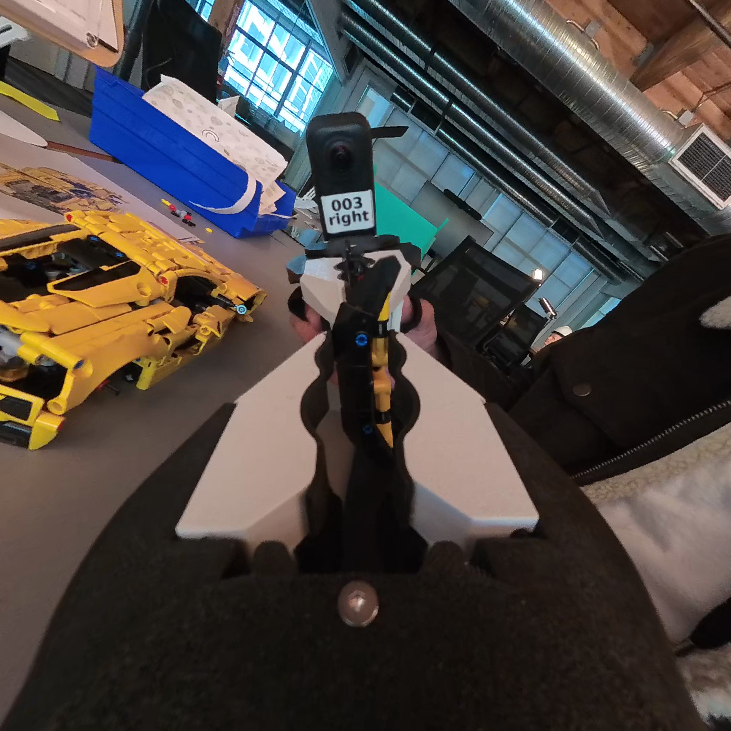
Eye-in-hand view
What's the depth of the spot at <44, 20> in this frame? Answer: 0.33 metres
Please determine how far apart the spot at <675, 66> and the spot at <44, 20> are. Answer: 4.20 metres
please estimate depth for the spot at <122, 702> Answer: 0.04 metres
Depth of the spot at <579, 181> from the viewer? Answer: 4.71 metres
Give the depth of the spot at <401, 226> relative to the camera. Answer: 1.44 metres
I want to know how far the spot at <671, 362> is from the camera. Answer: 0.27 metres
